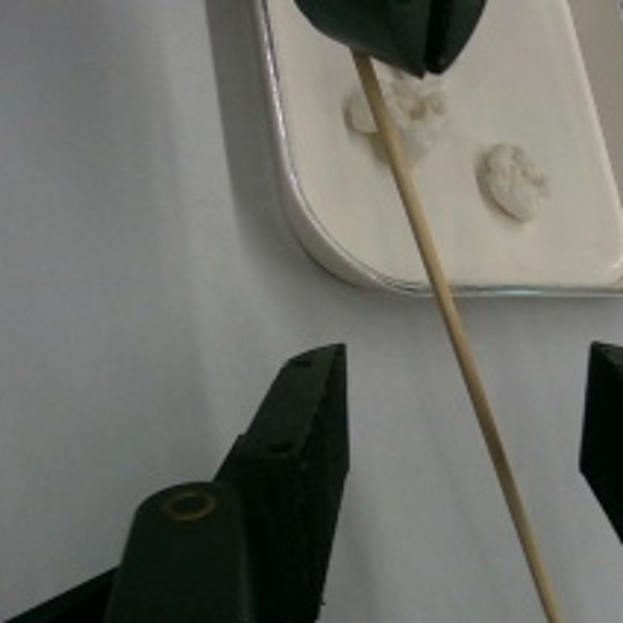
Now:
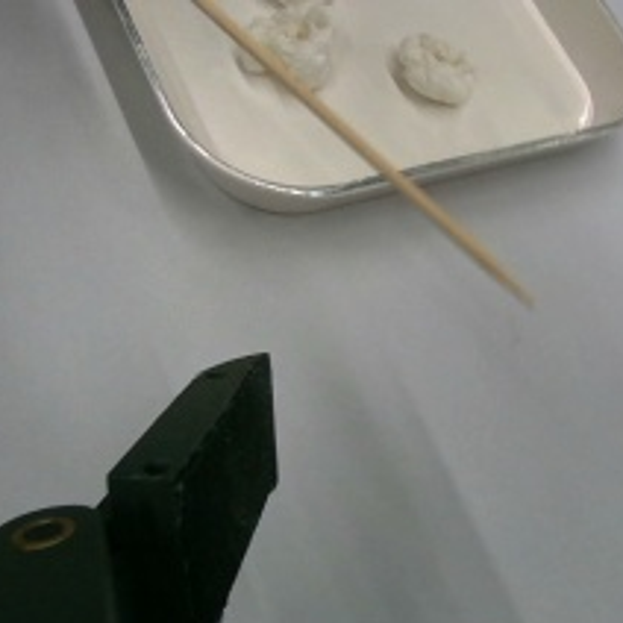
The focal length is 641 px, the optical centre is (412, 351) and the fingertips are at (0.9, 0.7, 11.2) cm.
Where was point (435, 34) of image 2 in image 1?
[526, 151]
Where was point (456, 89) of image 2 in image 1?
[531, 208]
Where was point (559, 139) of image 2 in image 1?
[602, 292]
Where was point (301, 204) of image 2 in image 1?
[367, 283]
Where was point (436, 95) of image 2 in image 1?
[511, 208]
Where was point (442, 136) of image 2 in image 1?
[503, 246]
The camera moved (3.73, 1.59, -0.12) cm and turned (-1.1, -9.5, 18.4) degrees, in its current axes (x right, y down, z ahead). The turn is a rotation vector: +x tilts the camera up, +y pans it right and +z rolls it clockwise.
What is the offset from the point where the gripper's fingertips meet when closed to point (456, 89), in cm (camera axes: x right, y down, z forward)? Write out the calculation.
In image 1: (531, 208)
Lens distortion: small
With the camera's turn undone = (531, 208) rotated by (1.1, 9.5, -18.4) degrees = (588, 140)
Parallax in x = 588 - 456 = 132 px
Pixels from centre = 588 - 412 = 176 px
Depth = (focal length * move right - pixels from centre * move ahead) / parallax = (641 * 3.73 - 176 * (-0.12)) / 132 = (2390.93 - (-21.12)) / 132 = 2412.05 / 132 = 18.3 cm
Right of the camera = (x - centre x) * depth / focal length = (456 - 412) * 18.3 / 641 = 1.3 cm
Down from the camera = (y - centre y) * depth / focal length = (89 - 351) * 18.3 / 641 = -7.5 cm
Offset = (right, down, depth) - fingertips = (1.3, -7.5, 18.3) - (0.9, 0.7, 11.2) = (0.4, -8.2, 7.1) cm
Between the fingers? no
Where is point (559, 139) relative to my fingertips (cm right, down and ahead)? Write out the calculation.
In image 1: (602, 292)
Lens distortion: small
With the camera's turn undone = (602, 292) rotated by (1.1, 9.5, -18.4) degrees = (690, 197)
Parallax in x = 690 - 559 = 131 px
Pixels from centre = 690 - 412 = 278 px
Depth = (focal length * move right - pixels from centre * move ahead) / parallax = (641 * 3.73 - 278 * (-0.12)) / 131 = (2390.93 - (-33.36)) / 131 = 2424.29 / 131 = 18.5 cm
Right of the camera = (x - centre x) * depth / focal length = (559 - 412) * 18.5 / 641 = 4.2 cm
Down from the camera = (y - centre y) * depth / focal length = (139 - 351) * 18.5 / 641 = -6.1 cm
Offset = (right, down, depth) - fingertips = (4.2, -6.1, 18.5) - (0.9, 0.7, 11.2) = (3.3, -6.8, 7.3) cm
Between the fingers? no
